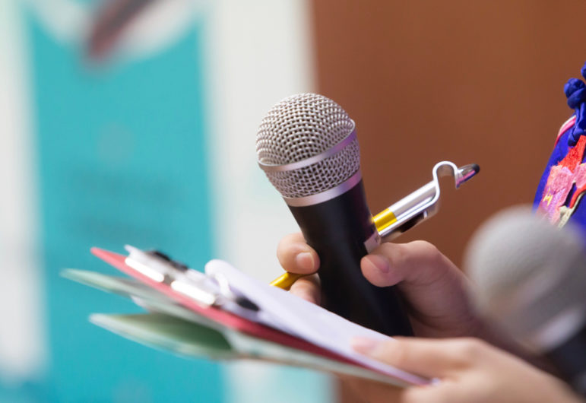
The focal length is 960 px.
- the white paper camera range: 44.5 centimetres.
